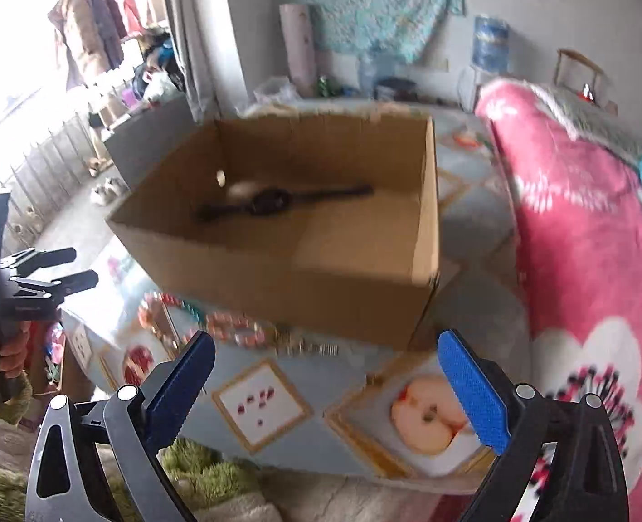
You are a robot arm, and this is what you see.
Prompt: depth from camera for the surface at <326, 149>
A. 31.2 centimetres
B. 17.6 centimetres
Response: A

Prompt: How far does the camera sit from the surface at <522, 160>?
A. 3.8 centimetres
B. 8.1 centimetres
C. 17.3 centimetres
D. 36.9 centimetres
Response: D

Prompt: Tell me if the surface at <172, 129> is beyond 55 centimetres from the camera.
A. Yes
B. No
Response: A

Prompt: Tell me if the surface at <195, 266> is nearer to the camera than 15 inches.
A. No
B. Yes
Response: B

